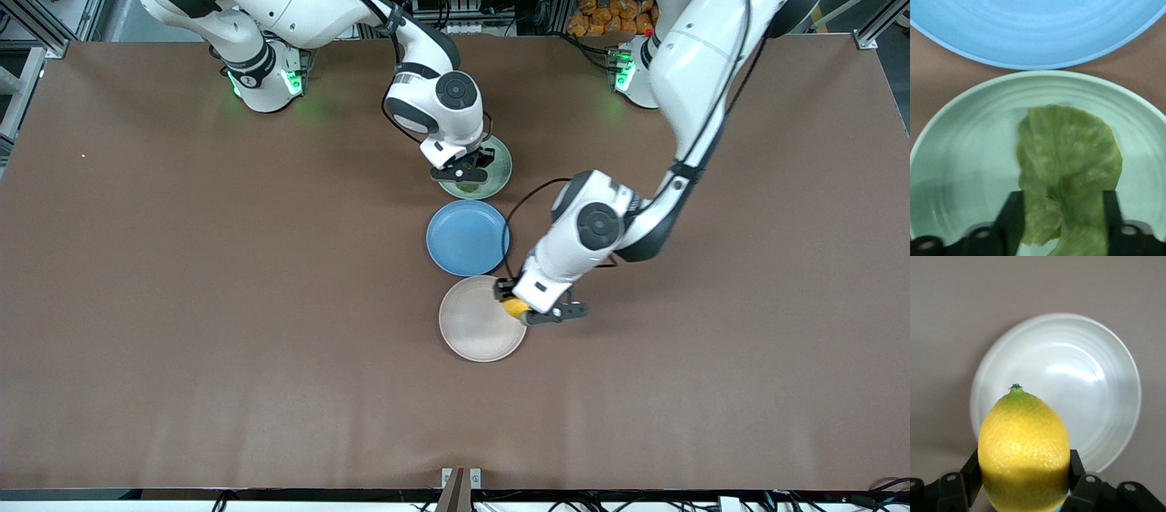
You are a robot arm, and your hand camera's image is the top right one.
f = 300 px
Q1. Could you estimate how far the green lettuce leaf at pixel (1066, 156) is from the fingertips of the gripper, in centimetres?
A1. 3.2 centimeters

Q2. How should I move — left/right, up/down — so the gripper aims at the mint plate at pixel (1157, 165), in centimetres?
A2. 6.2 centimeters to the right, 0.9 centimeters up

Q3. Give me the range from the camera to the mint plate at pixel (1157, 165). (in centimetres)
A3. 19.9 centimeters

